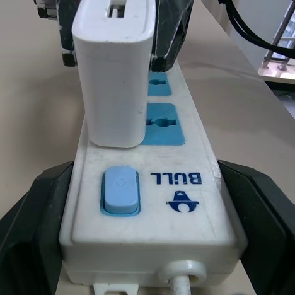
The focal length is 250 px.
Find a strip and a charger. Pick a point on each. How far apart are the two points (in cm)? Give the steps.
Strip: at (183, 207), depth ≈ 8.1 cm
Charger: at (114, 70), depth ≈ 7.5 cm
Offset in the image plane ≈ 4.9 cm
Depth offset = 8.1 - 7.5 = 0.6 cm
Distance = √(offset in the image plane² + depth offset²) = √(4.9² + 0.6²) = 4.9 cm
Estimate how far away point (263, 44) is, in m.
0.21
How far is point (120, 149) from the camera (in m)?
0.10
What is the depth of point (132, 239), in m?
0.07
